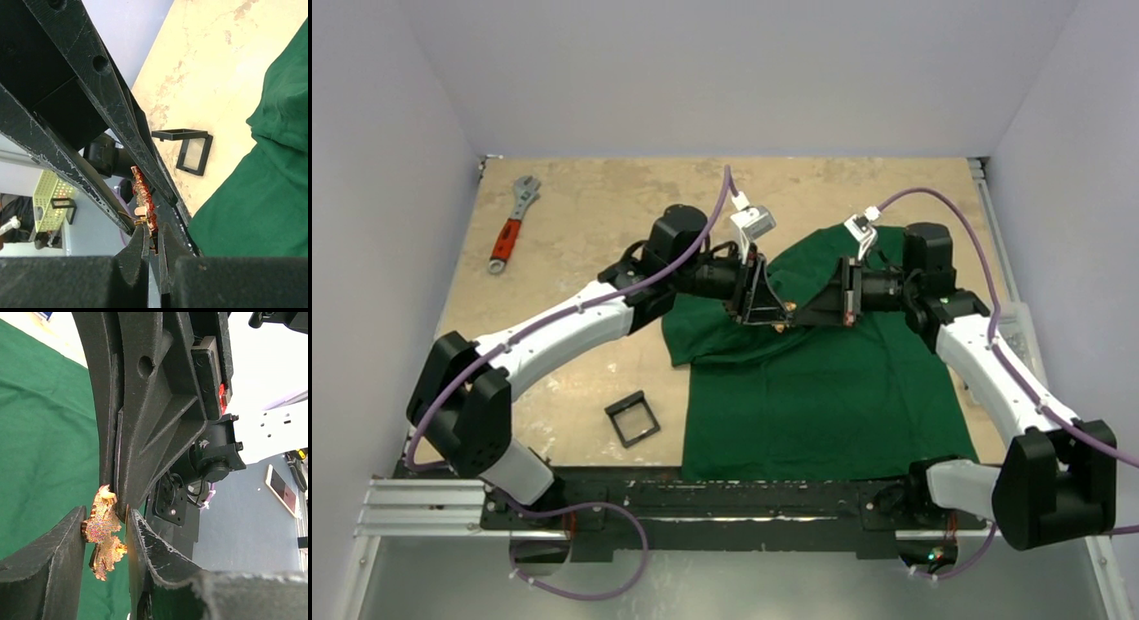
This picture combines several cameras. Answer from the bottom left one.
Prompt: The gripper tips — how far from the brooch at x=102, y=530?
[1] 2.7 centimeters
[2] 1.5 centimeters
Response: [2]

